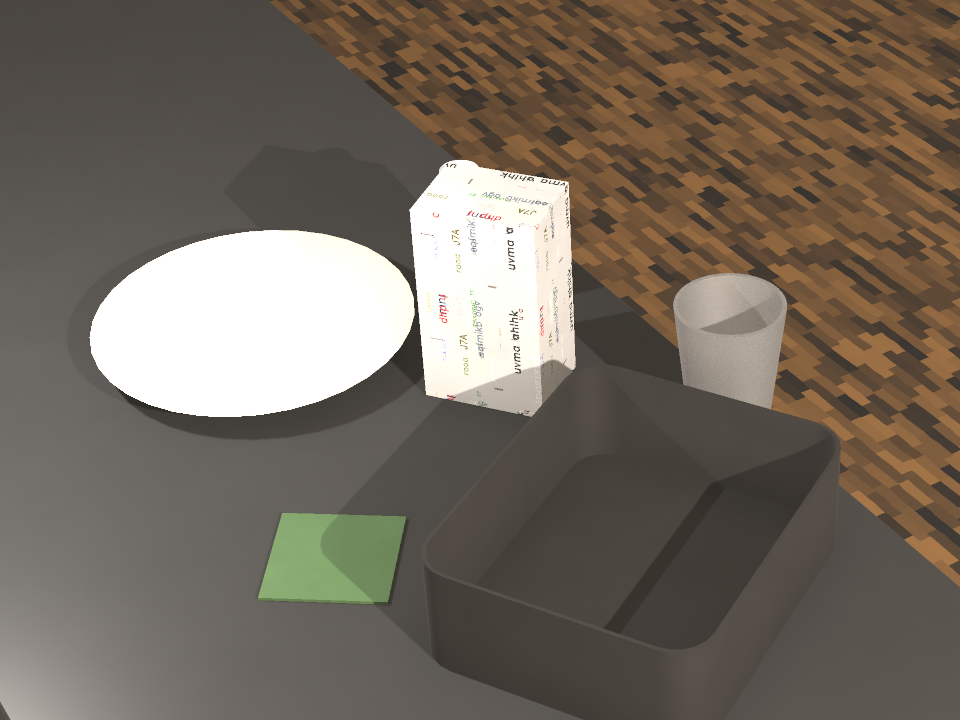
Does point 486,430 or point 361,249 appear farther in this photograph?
point 361,249

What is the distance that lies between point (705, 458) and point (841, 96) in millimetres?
1930

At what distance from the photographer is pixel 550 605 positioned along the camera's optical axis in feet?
4.57

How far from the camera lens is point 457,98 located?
3.36 m

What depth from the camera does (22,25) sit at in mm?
2115

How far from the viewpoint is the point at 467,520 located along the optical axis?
54.18 inches

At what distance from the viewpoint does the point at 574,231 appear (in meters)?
3.03

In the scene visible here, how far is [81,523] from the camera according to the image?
1491mm

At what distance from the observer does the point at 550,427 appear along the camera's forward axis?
4.774 ft

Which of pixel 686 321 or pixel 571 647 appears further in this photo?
pixel 686 321

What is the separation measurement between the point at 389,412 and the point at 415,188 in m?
0.31

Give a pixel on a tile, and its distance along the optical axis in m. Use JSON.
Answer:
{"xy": [333, 558], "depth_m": 1.442}

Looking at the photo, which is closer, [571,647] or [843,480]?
[571,647]

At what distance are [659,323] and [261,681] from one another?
5.096ft

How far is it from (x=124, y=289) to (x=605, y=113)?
1709mm

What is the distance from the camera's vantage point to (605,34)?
11.509ft

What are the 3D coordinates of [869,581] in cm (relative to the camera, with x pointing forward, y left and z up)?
(139.8, -25.2, -14.4)

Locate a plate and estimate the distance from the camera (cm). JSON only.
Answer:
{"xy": [252, 323], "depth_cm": 166.9}

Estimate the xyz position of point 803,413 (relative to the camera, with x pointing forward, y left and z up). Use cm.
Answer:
(266.8, -40.0, -6.6)
